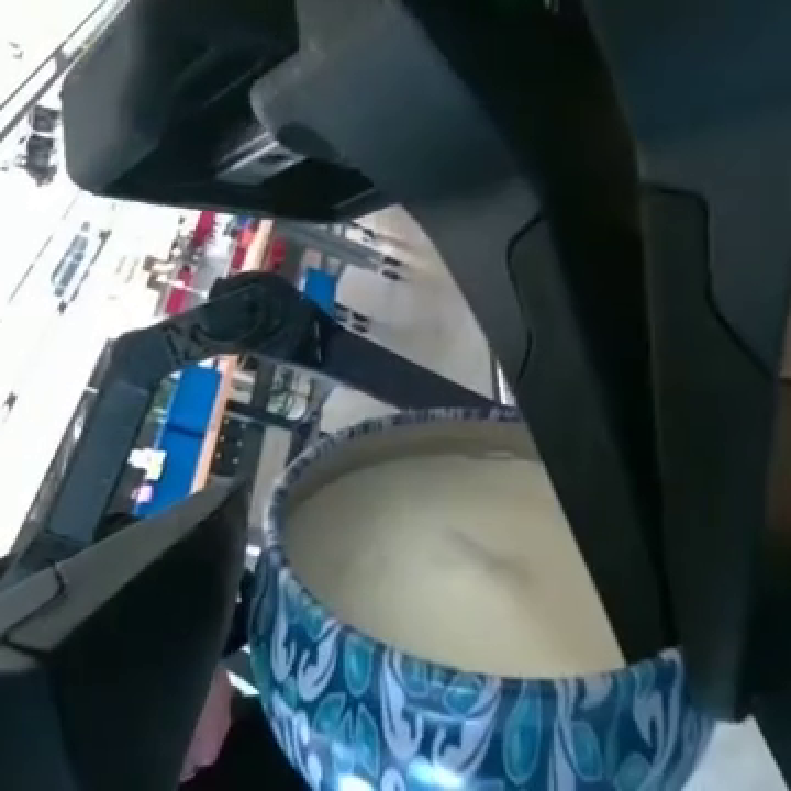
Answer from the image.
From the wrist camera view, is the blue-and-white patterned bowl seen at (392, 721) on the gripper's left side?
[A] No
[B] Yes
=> [B] Yes
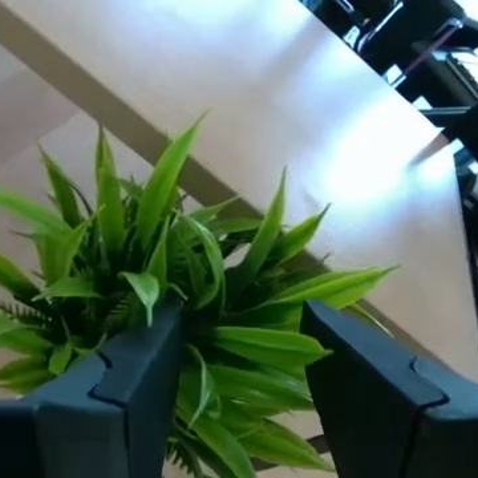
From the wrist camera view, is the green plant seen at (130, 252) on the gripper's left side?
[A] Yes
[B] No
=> [A] Yes
